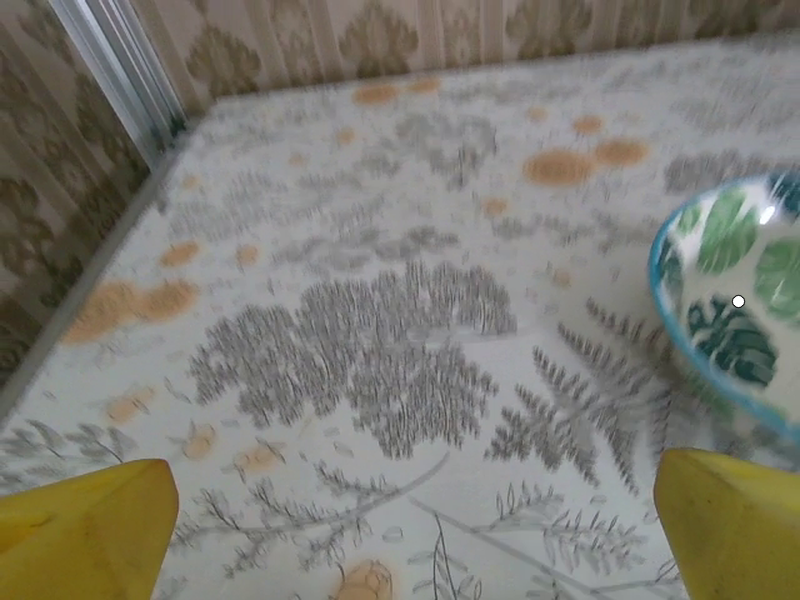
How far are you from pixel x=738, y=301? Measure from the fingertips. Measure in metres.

0.171 m

